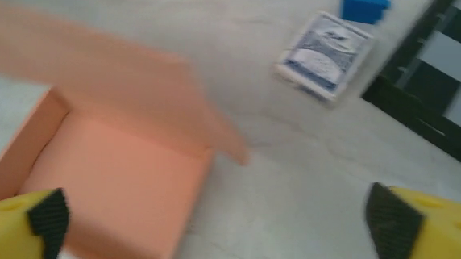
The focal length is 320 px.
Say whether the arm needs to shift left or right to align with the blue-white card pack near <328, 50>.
Should be right.
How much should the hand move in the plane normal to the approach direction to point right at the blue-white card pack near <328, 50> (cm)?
Go 11.0 cm to the right and 3.3 cm down.
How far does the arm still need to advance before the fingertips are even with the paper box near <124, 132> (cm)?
The paper box near <124, 132>: 17.4 cm.
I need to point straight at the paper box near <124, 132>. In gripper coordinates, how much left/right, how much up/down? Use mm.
To center the paper box near <124, 132> on the tool axis, the gripper moves 84 mm to the left and 94 mm down.
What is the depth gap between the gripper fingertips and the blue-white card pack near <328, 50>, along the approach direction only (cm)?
22.4 cm forward.
